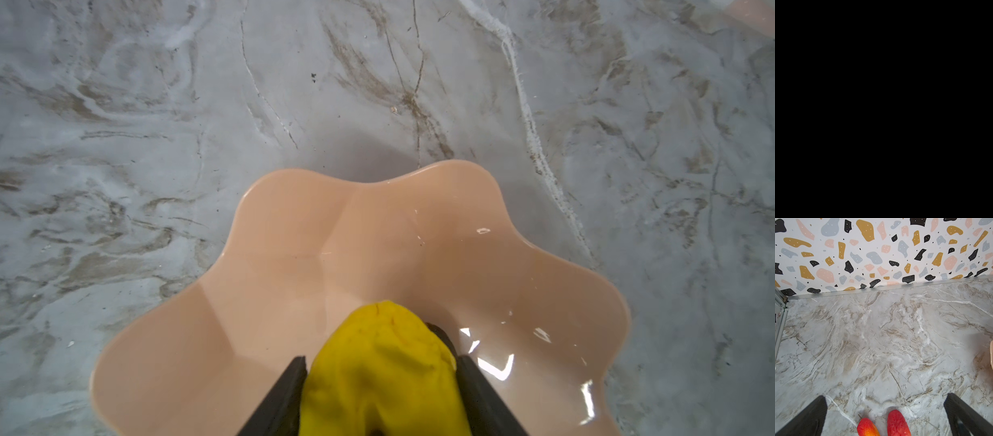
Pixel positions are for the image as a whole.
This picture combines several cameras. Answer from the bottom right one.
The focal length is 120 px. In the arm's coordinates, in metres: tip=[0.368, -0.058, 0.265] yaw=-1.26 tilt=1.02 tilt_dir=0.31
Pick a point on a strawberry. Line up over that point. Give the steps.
Strawberry: pixel (898, 423)
Where the gripper would land: (882, 409)
Offset right in the picture ≈ 0.035 m
Offset up in the picture ≈ -0.026 m
Picture right, in the arm's axes = (cos(yaw), sin(yaw)) = (cos(-1.26), sin(-1.26)) = (0.306, -0.952)
Picture up, in the arm's axes = (-sin(yaw), cos(yaw)) = (0.952, 0.306)
Move = offset right × picture right + offset up × picture up = 0.035 × (0.306, -0.952) + (-0.026) × (0.952, 0.306) = (-0.014, -0.041) m
Target = tip + move = (0.368, -0.058) + (-0.014, -0.041) = (0.354, -0.099) m
Distance to move = √((-0.014)² + (-0.041)²) = 0.043 m
Lined up before the move (within 0.02 m)? 0.043 ≥ 0.02, so no
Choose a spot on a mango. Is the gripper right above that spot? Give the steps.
Mango: pixel (867, 427)
Where the gripper would land: (882, 409)
Offset right in the picture ≈ -0.034 m
Offset up in the picture ≈ -0.031 m
Picture right, in the arm's axes = (cos(yaw), sin(yaw)) = (cos(-1.26), sin(-1.26)) = (0.306, -0.952)
Picture up, in the arm's axes = (-sin(yaw), cos(yaw)) = (0.952, 0.306)
Move = offset right × picture right + offset up × picture up = -0.034 × (0.306, -0.952) + (-0.031) × (0.952, 0.306) = (-0.040, 0.023) m
Target = tip + move = (0.368, -0.058) + (-0.040, 0.023) = (0.328, -0.035) m
Distance to move = √((-0.040)² + 0.023²) = 0.046 m
Lined up (within 0.02 m)? 0.046 ≥ 0.02, so no
